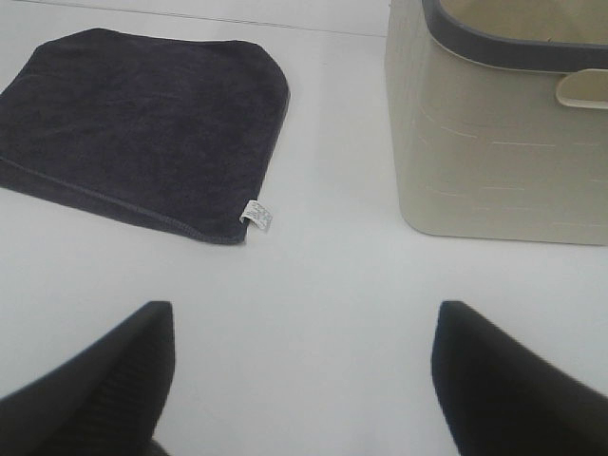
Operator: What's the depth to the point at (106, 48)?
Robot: Estimated at 646 millimetres.
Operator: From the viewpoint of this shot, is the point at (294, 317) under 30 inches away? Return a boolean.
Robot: true
